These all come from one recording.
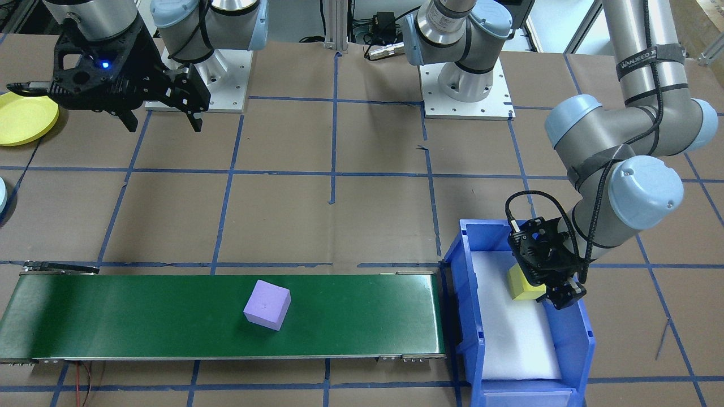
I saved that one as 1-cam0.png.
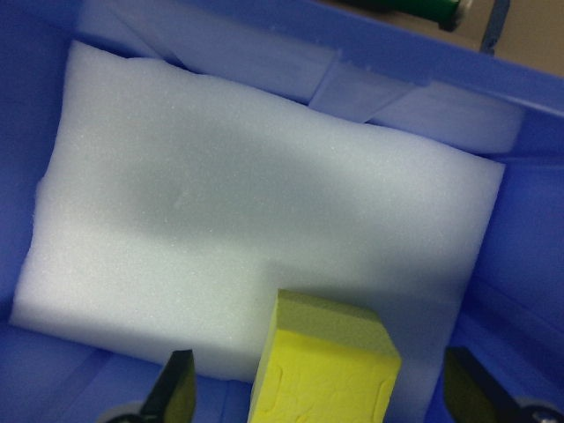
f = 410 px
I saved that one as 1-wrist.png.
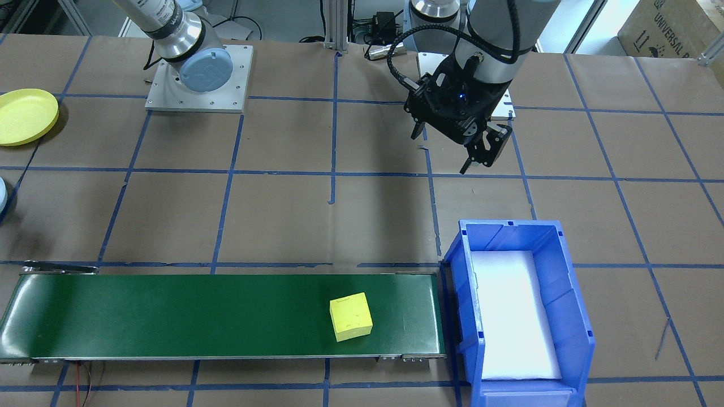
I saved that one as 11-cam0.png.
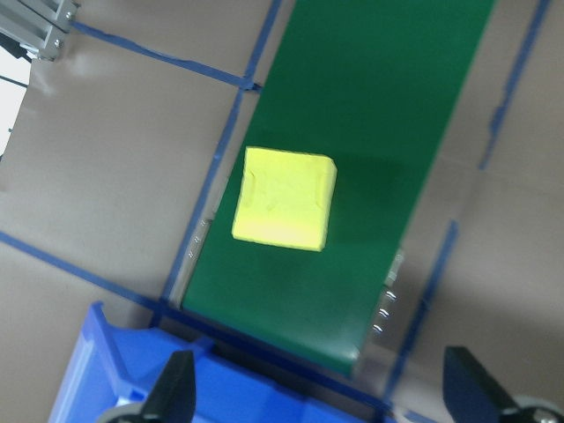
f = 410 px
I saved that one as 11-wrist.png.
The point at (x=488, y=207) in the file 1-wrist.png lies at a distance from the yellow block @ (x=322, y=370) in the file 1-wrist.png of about fourteen centimetres.
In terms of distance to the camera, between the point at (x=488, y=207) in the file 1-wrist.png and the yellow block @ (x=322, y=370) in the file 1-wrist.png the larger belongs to the point at (x=488, y=207) in the file 1-wrist.png.
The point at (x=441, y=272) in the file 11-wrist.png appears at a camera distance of forty-four centimetres.
